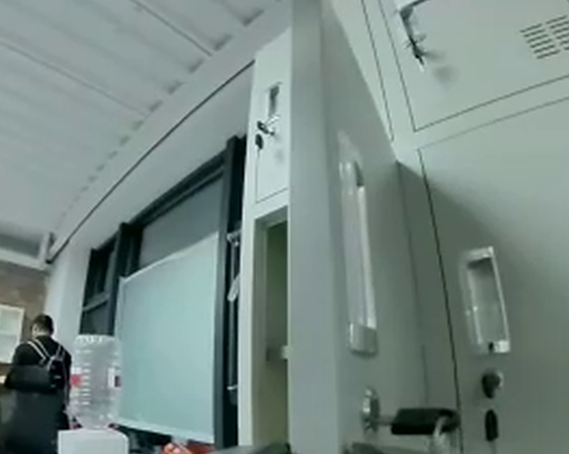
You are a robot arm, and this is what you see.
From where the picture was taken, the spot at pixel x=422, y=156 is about 38.3 cm away.
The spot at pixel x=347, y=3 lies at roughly 61.8 cm from the camera.
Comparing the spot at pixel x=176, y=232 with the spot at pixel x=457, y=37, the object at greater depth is the spot at pixel x=176, y=232.
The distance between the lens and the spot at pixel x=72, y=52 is 178.7 cm.
